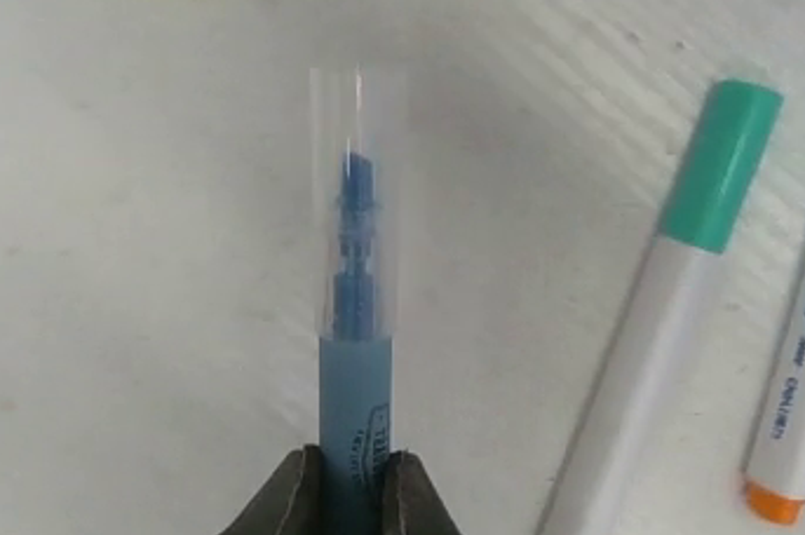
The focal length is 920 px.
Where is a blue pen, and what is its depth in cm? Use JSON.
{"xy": [355, 102], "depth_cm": 17.5}
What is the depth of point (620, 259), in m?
0.179
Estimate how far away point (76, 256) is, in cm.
19.3
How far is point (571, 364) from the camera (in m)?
0.186
